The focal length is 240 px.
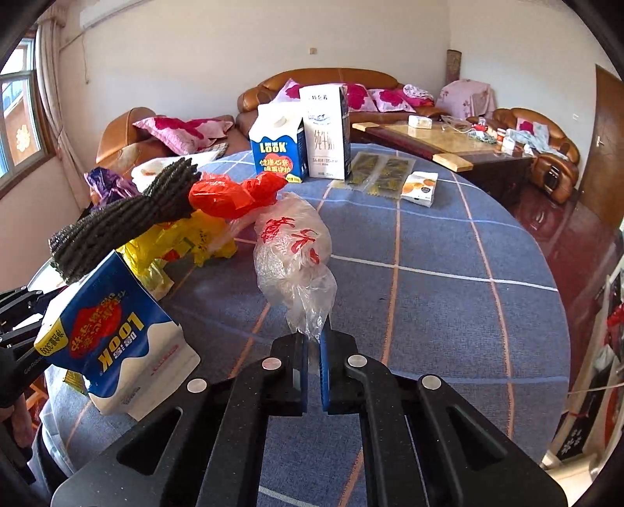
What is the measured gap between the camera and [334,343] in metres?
0.09

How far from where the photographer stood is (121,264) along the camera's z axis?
8.7 centimetres

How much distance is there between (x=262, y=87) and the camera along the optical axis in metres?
1.90

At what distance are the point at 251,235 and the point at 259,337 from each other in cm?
11.5

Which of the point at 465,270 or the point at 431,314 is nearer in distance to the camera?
the point at 431,314

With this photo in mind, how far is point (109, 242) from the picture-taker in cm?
10.1

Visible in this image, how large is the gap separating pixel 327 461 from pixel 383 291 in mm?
122

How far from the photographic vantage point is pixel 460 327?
0.14 m

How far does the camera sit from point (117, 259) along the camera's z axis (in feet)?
0.28

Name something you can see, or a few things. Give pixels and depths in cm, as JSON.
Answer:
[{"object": "upright blue-and-white gabled carton", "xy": [277, 146], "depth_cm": 29.1}, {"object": "tipped blue-and-white carton", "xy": [108, 335], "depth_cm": 8.9}]

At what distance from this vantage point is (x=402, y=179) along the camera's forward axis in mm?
288

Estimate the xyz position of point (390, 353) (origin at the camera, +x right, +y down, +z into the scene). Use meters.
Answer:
(0.050, 0.060, 0.133)

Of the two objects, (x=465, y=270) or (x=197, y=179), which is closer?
(x=197, y=179)

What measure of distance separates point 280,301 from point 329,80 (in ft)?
8.62

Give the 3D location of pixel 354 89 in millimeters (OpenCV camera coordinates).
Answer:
(453, -1642, 1947)

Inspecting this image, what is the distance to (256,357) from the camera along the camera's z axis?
5.53 inches

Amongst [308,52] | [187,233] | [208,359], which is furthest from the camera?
[308,52]

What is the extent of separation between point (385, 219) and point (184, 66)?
103.68 inches
